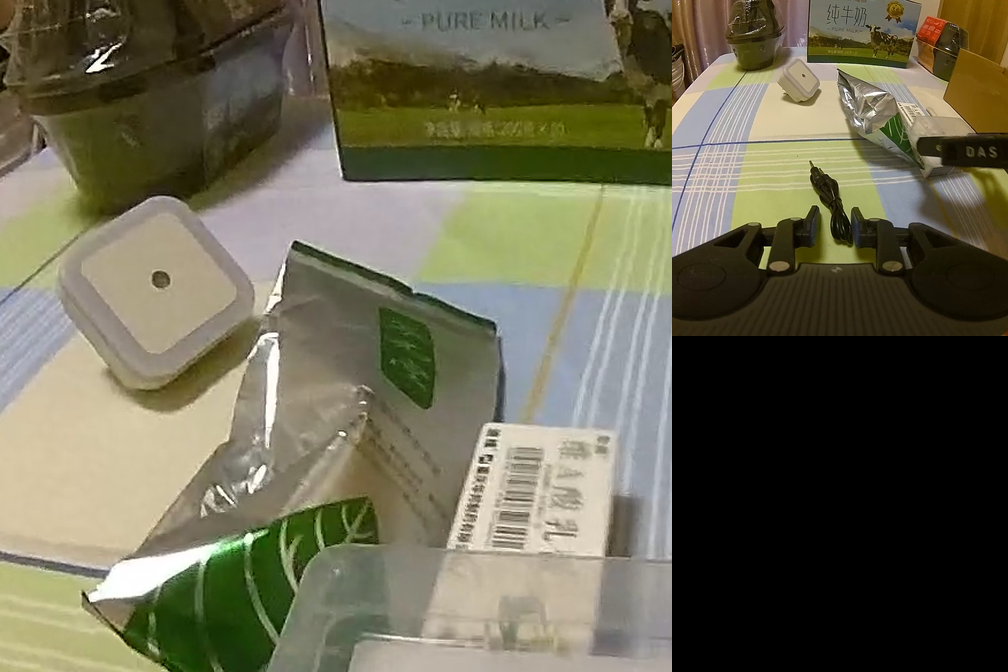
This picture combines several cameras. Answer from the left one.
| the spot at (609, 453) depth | 8.6 inches |
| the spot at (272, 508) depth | 7.7 inches |
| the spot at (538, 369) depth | 11.9 inches |
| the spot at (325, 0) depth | 16.7 inches |
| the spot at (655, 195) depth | 16.2 inches |
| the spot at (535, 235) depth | 15.4 inches |
